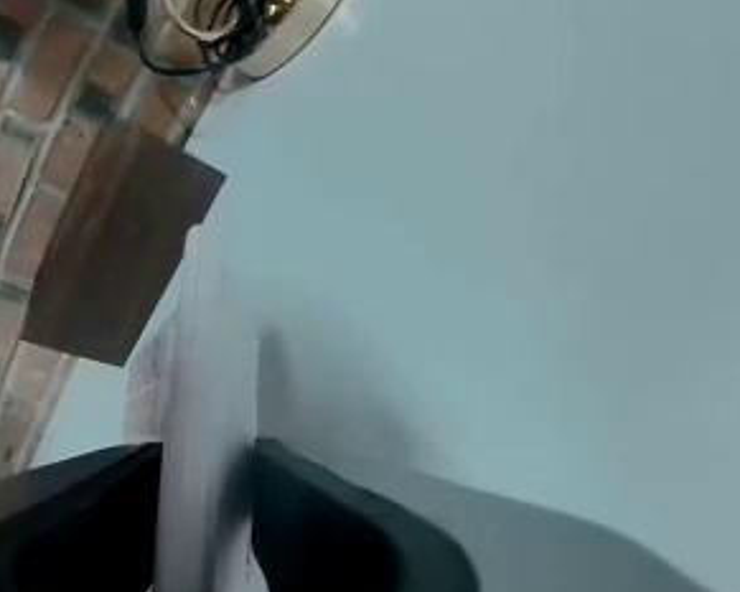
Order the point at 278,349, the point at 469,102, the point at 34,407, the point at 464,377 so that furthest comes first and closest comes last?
the point at 34,407
the point at 278,349
the point at 469,102
the point at 464,377

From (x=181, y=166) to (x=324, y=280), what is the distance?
0.15 meters

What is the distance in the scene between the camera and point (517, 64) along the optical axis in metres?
0.14

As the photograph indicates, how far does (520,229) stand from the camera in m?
0.13

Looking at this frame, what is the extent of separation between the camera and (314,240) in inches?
7.60

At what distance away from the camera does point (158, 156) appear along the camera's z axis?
23.0 cm

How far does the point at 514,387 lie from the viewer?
0.12 metres

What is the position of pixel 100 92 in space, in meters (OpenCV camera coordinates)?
(-0.254, -0.206, 0.284)

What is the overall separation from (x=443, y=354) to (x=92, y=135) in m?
0.39

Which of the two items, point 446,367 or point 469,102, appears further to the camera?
point 469,102

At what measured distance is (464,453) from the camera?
11.9cm

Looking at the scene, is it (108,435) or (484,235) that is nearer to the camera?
(484,235)

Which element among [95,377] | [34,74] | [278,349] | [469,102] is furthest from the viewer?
[95,377]

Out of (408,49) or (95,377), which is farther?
(95,377)

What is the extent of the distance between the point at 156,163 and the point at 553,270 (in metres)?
0.24

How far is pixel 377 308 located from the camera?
15.7 cm

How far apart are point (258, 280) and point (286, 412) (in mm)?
80

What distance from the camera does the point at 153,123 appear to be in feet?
1.10

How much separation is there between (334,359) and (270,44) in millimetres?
237

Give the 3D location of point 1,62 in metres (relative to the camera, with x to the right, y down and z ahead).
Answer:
(-0.324, -0.223, 0.205)

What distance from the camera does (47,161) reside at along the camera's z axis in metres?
0.28

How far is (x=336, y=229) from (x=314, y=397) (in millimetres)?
78

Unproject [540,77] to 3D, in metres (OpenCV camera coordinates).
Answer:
(0.069, -0.078, 0.138)
